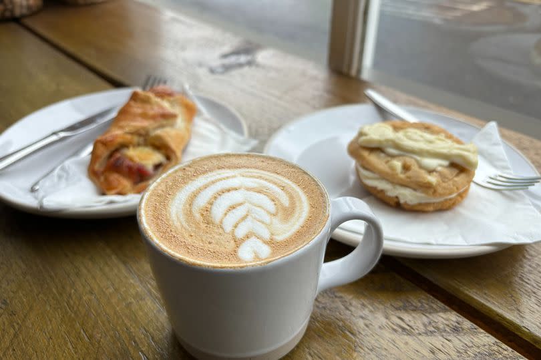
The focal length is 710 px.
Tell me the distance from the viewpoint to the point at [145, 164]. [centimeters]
47.4 cm
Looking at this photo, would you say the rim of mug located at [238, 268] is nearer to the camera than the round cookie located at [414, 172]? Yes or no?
yes
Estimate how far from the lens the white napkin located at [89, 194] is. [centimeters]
45.3 cm
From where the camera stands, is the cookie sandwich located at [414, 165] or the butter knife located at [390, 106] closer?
the cookie sandwich
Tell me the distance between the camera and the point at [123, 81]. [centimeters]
63.6 cm
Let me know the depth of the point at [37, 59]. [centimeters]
70.5 cm
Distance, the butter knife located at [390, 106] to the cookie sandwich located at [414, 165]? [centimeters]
10.9 cm
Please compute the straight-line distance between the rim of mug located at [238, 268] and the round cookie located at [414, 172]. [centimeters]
15.7 cm
